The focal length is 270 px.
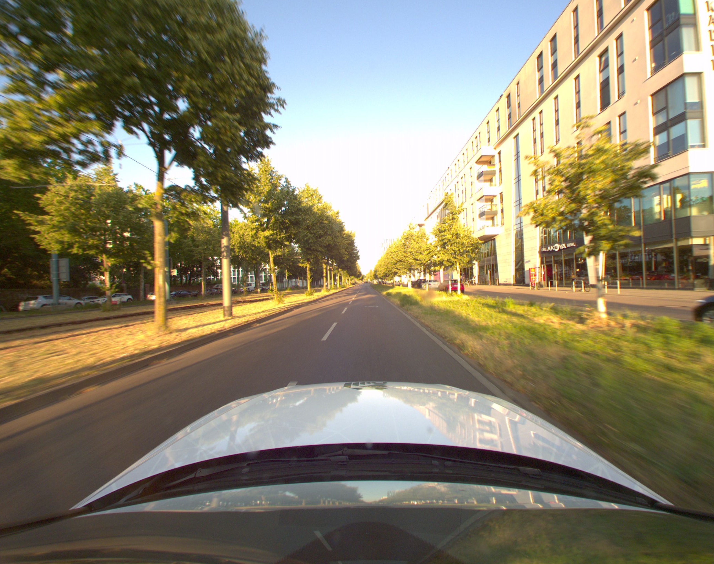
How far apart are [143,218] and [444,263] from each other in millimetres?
22336

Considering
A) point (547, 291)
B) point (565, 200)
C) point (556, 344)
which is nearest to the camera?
point (556, 344)

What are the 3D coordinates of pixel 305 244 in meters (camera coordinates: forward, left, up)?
(24.75, 5.23, 3.33)

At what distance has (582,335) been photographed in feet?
19.1

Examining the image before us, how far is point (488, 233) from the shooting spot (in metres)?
37.7

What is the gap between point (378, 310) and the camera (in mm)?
14026

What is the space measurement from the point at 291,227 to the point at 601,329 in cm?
1676

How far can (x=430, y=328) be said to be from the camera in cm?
820

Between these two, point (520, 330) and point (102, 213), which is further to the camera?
point (102, 213)

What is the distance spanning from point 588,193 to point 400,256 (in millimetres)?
29857

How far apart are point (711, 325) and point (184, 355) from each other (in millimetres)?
11079

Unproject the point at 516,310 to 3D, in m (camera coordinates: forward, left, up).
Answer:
(9.90, -5.73, -1.10)

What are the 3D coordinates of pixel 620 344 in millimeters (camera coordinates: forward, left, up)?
(4940, -4778, -1160)

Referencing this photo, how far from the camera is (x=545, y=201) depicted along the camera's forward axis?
24.3 ft

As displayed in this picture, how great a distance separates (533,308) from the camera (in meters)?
10.4

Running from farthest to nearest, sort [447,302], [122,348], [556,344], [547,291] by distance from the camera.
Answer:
[547,291] → [447,302] → [122,348] → [556,344]

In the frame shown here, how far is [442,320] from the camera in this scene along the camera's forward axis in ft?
29.5

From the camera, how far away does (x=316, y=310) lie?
15.1 metres

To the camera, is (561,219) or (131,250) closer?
(561,219)

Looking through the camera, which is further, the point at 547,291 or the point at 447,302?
the point at 547,291

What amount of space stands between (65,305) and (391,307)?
28166 millimetres

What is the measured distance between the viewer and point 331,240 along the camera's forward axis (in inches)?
1036

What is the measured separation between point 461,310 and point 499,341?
18.5 feet
